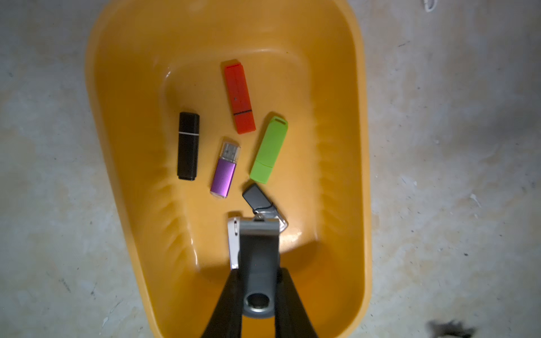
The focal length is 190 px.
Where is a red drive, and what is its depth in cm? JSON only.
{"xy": [235, 79], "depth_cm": 16.8}
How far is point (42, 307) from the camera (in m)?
0.198
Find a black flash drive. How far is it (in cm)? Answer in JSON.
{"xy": [188, 121], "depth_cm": 16.9}
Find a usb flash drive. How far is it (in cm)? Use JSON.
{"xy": [226, 166], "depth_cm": 17.8}
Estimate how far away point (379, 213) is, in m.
0.204
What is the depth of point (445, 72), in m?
0.185
